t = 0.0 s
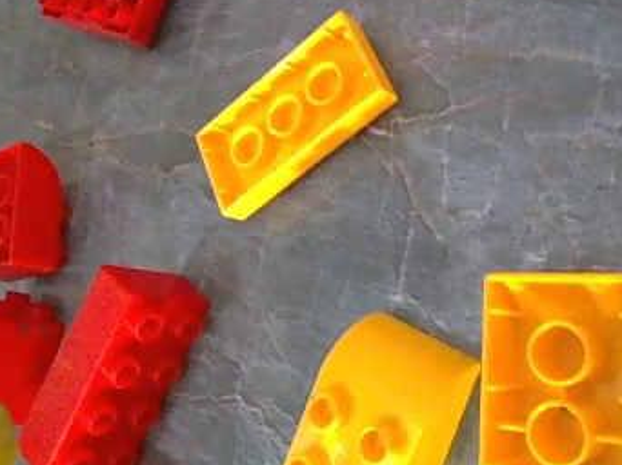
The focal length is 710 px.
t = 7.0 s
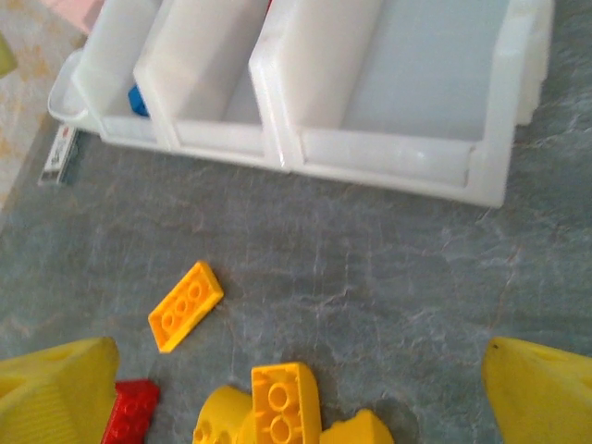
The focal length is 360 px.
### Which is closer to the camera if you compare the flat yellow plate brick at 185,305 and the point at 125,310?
flat yellow plate brick at 185,305

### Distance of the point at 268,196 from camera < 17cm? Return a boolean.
False

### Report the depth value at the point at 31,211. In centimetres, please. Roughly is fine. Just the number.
48

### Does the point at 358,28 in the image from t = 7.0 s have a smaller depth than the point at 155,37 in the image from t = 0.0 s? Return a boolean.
True

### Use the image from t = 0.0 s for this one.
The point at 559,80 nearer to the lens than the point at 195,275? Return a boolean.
True

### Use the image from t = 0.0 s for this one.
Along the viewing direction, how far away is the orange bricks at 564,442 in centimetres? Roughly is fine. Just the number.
14

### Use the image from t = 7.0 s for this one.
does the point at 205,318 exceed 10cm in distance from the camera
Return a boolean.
True

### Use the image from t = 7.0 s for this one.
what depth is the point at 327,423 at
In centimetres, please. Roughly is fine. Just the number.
20

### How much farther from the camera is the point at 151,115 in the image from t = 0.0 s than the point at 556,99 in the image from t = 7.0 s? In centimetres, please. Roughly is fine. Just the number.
9

